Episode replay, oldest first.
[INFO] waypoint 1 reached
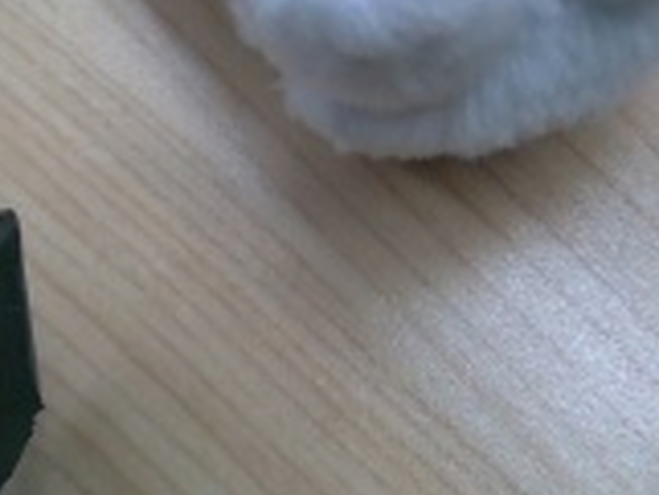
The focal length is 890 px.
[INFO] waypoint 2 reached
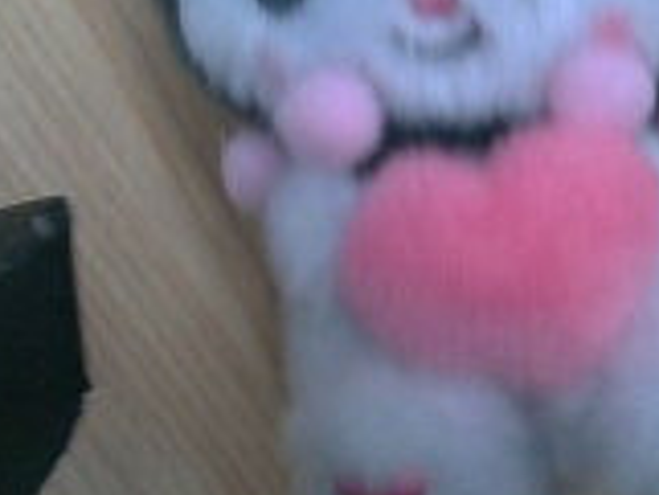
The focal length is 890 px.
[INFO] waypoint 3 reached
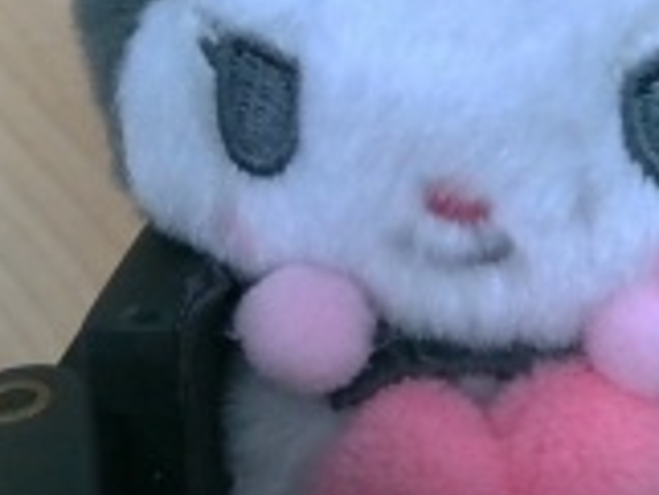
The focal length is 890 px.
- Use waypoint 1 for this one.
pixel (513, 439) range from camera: 10.3 cm
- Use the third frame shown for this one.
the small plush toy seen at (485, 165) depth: 6.9 cm
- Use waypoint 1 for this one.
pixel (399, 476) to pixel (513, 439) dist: 1.4 cm
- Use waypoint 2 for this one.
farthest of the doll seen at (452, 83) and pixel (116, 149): Pixel (116, 149)
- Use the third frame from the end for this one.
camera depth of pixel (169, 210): 11.4 cm
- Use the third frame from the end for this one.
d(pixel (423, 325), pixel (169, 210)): 3.5 cm
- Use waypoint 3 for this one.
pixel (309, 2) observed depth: 6.7 cm
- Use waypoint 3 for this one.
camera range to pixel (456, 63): 6.6 cm
